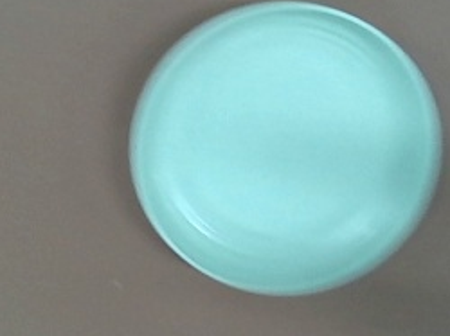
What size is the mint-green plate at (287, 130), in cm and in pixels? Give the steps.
Physical size ~ 20.1 cm
Edges: (130, 148), (440, 148)
Size in pixels = 440 - 130 = 310 px
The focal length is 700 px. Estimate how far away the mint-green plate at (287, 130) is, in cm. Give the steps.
Distance = focal length * physical size / size in pixels = 700 * 20.1 / 310 = 45.4 cm
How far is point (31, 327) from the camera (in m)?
0.525
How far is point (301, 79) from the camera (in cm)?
45.9
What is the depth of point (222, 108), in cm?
46.5
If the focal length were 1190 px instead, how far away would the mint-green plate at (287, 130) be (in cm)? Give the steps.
Distance = focal length * physical size / size in pixels = 1190 * 20.1 / 310 = 77.2 cm
